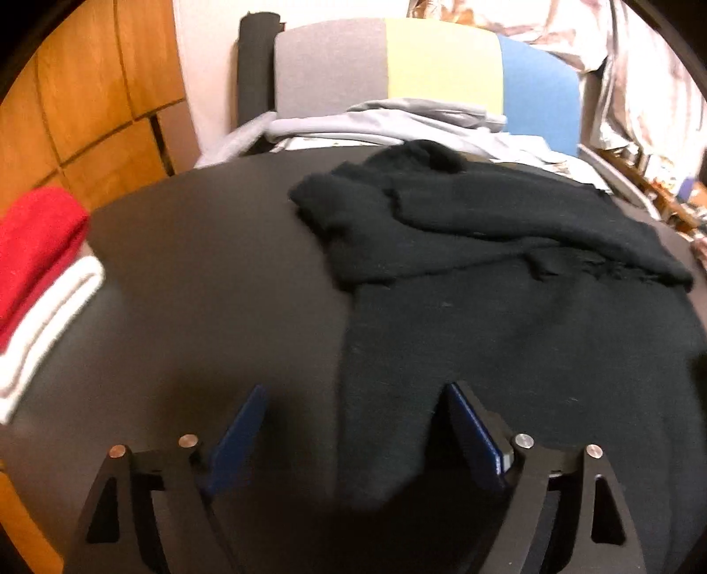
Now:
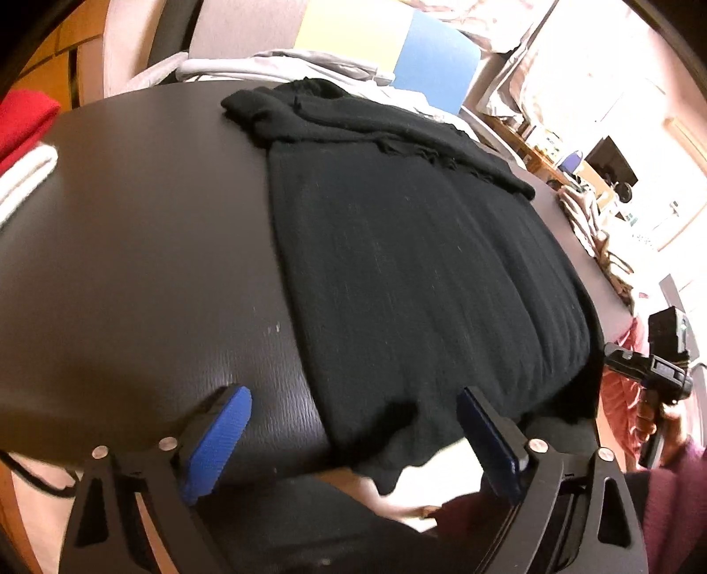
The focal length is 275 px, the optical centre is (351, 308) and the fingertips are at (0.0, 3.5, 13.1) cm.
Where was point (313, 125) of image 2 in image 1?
[424, 236]
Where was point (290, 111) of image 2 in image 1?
[384, 214]
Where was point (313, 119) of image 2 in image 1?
[422, 225]
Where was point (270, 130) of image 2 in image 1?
[351, 263]
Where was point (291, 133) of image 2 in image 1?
[387, 267]
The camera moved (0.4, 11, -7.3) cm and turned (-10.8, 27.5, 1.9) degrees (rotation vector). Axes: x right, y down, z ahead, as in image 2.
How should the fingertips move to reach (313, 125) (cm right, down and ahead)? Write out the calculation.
Same point in image 1: (424, 236)
Lens distortion: too large to triangulate
Depth ≈ 23.0 cm
Right of the camera ≈ -3.8 cm
Down from the camera ≈ -18.6 cm
Offset = (right, down, depth) − fingertips = (-3.8, -18.6, 23.0) − (0.0, 3.5, 13.1) = (-3.8, -22.1, 9.9) cm
Between the fingers? no
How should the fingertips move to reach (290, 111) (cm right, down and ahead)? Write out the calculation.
Same point in image 1: (384, 214)
Lens distortion: too large to triangulate
Depth ≈ 22.2 cm
Right of the camera ≈ -6.3 cm
Down from the camera ≈ -20.1 cm
Offset = (right, down, depth) − fingertips = (-6.3, -20.1, 22.2) − (0.0, 3.5, 13.1) = (-6.3, -23.6, 9.1) cm
Between the fingers? no
